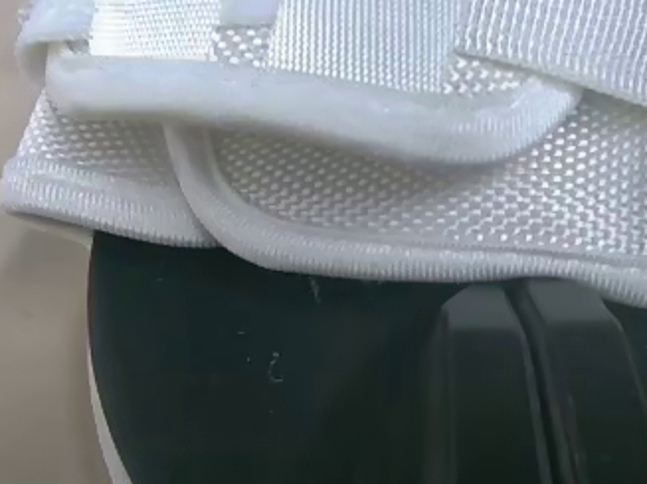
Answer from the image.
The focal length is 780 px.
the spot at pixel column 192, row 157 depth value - 10.6 centimeters
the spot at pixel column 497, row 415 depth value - 6.0 centimeters
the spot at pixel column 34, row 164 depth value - 11.9 centimeters
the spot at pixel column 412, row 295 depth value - 9.8 centimeters
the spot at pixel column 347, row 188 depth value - 9.9 centimeters
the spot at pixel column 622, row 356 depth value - 6.3 centimeters
